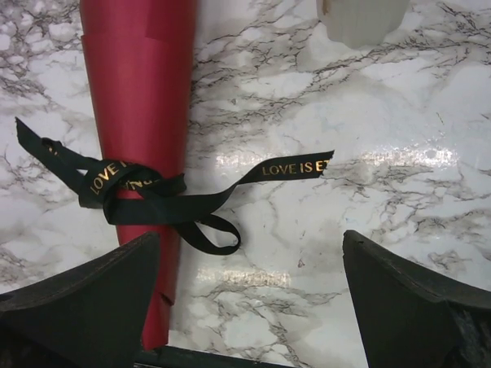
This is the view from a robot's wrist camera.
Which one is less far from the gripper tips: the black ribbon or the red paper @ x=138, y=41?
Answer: The black ribbon.
